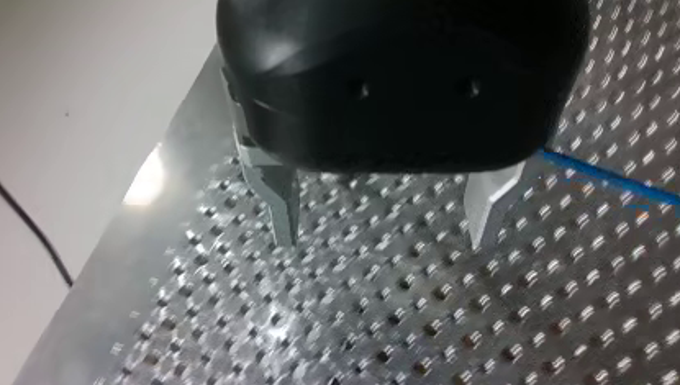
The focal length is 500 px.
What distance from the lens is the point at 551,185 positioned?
28.9 cm

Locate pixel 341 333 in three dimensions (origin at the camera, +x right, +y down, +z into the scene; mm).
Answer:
(1, 76, 266)

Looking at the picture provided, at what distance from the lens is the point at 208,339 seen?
275 mm

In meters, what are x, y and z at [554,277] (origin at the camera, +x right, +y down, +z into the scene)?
(0.114, 0.045, 0.263)

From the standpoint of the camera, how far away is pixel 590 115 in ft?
1.002

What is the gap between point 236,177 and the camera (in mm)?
324

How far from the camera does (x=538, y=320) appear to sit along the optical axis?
25.4 centimetres

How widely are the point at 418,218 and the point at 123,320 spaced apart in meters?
0.180

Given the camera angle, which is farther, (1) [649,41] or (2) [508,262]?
(1) [649,41]

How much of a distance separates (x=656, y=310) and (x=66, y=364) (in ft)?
1.036

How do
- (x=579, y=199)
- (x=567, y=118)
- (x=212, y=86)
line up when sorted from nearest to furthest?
(x=579, y=199)
(x=567, y=118)
(x=212, y=86)

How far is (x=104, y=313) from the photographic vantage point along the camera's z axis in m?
0.292

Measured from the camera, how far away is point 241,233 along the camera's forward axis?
0.304 m

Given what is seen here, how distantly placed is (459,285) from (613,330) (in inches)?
3.03

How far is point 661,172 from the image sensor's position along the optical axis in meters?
0.281

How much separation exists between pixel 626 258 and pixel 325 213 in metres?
0.167

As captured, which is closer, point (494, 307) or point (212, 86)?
point (494, 307)

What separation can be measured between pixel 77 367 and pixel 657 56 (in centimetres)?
39.6

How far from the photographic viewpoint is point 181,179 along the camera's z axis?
33.0 cm

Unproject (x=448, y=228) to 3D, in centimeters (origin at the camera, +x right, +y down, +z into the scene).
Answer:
(6.2, 2.1, 28.5)

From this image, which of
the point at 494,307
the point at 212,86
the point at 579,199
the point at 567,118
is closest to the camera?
the point at 494,307

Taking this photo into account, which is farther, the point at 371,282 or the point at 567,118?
the point at 567,118

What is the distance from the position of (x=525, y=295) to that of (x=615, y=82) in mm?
154
